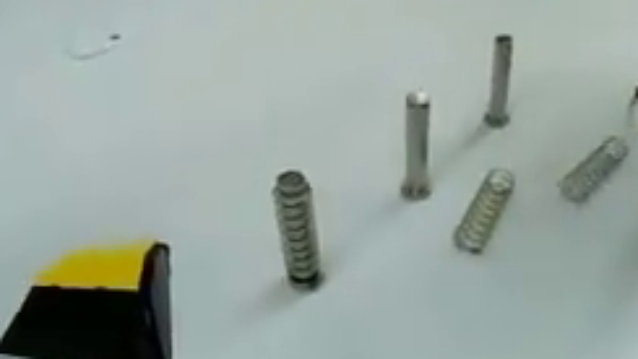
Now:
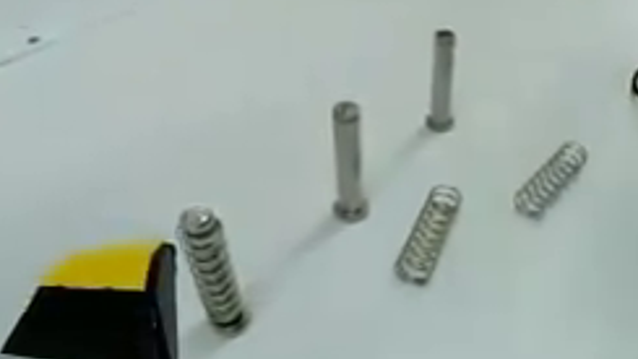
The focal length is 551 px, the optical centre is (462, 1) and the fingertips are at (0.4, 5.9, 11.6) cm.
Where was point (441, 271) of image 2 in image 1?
[492, 247]
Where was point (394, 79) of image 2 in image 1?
[448, 82]
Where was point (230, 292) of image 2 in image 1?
[310, 251]
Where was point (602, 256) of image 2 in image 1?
[637, 239]
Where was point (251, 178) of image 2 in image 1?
[320, 160]
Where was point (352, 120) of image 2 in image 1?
[423, 107]
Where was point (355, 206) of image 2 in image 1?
[419, 186]
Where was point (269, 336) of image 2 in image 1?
[340, 294]
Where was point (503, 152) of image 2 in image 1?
[553, 144]
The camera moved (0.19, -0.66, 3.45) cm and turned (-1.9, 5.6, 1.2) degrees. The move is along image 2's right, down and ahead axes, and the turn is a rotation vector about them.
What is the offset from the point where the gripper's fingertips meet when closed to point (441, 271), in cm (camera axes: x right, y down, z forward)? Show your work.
In image 1: (492, 247)
Lens distortion: too large to triangulate
Estimated depth ≈ 21.1 cm
Right of the camera ≈ -0.9 cm
Down from the camera ≈ 11.3 cm
Offset = (right, down, depth) - fingertips = (-0.9, 11.3, 21.1) - (0.4, 5.9, 11.6) = (-1.3, 5.4, 9.5) cm
Between the fingers? no
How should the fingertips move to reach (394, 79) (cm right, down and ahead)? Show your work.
In image 1: (448, 82)
Lens distortion: too large to triangulate
Estimated depth ≈ 35.8 cm
Right of the camera = (x - centre x) · depth / focal length = (394 - 462) · 35.8 / 551 = -4.4 cm
Down from the camera = (y - centre y) · depth / focal length = (79 - 1) · 35.8 / 551 = 5.1 cm
Offset = (right, down, depth) - fingertips = (-4.4, 5.1, 35.8) - (0.4, 5.9, 11.6) = (-4.8, -0.8, 24.2) cm
Between the fingers? no
